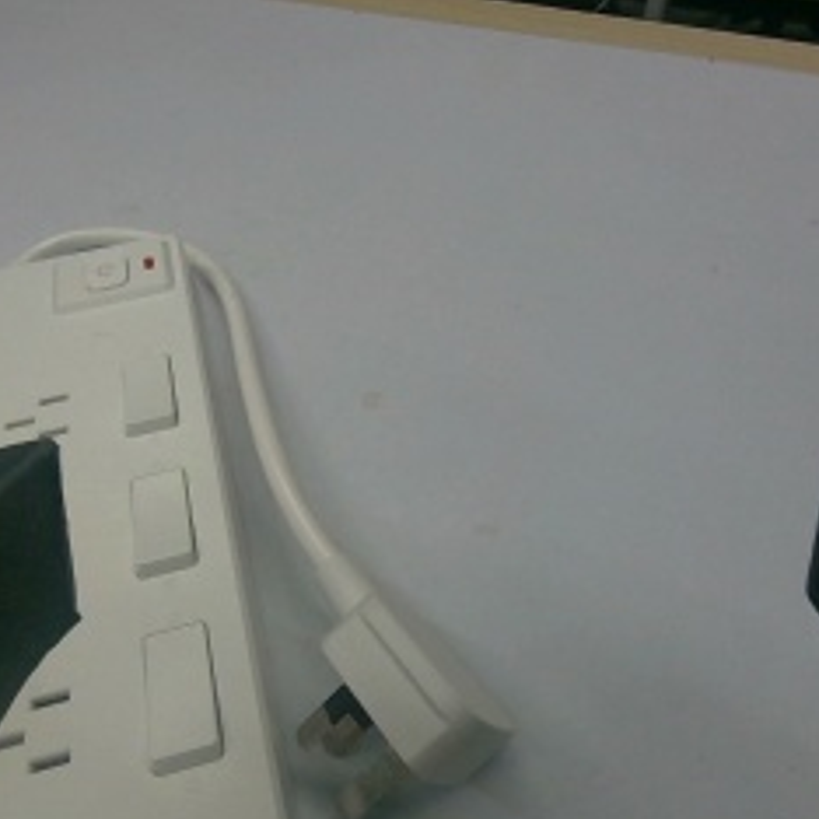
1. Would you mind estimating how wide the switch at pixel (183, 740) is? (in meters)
0.013 meters.
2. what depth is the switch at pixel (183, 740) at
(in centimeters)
14.5 centimeters.
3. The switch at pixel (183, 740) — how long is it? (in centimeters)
2.9 centimeters.
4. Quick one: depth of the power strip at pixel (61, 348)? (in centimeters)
22.8 centimeters.
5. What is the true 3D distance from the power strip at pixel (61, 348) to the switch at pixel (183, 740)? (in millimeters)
130 millimeters.
